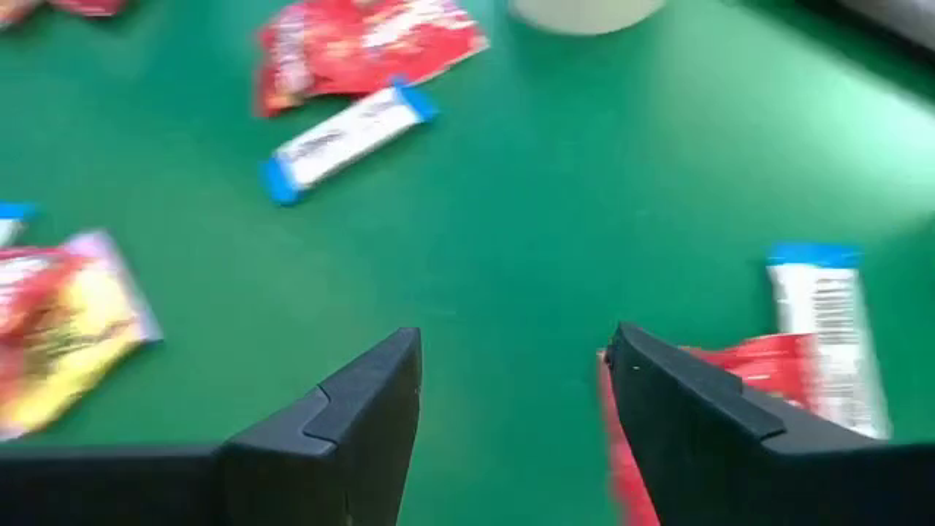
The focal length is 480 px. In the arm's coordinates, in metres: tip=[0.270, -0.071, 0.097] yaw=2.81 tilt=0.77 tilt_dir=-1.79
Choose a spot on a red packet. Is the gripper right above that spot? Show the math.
Red packet: pixel (767, 360)
Spot straight below the gripper: (527, 404)
Gap right in the image ≈ 0.100 m
Gap up in the image ≈ 0.016 m
Image right, in the arm's axes = (cos(yaw), sin(yaw)) = (cos(2.81), sin(2.81)) = (-0.946, 0.326)
Image up, in the arm's axes = (-sin(yaw), cos(yaw)) = (-0.326, -0.946)
Move = gap right * image right + gap up * image up = 0.100 * (-0.946, 0.326) + 0.016 * (-0.326, -0.946) = (-0.100, 0.017) m
New position = tip + move = (0.270, -0.071) + (-0.100, 0.017) = (0.170, -0.054) m
Distance to move = sqrt((-0.100)^2 + 0.017^2) = 0.101 m
Lined up (within 0.02 m)? 0.101 >= 0.02, so no
